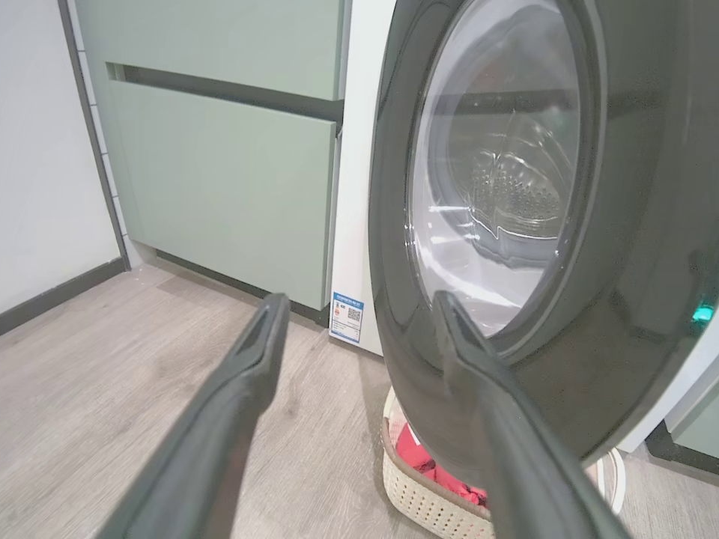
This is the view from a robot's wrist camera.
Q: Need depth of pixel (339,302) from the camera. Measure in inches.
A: Roughly 29.8 in.
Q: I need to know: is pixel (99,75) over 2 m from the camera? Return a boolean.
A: false
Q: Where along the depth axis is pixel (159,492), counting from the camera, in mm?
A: Approximately 59 mm.
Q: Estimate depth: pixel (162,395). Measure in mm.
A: It's about 703 mm away.
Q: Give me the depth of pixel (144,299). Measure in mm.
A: Approximately 933 mm.
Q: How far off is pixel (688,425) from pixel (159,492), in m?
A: Somewhere around 0.781 m.
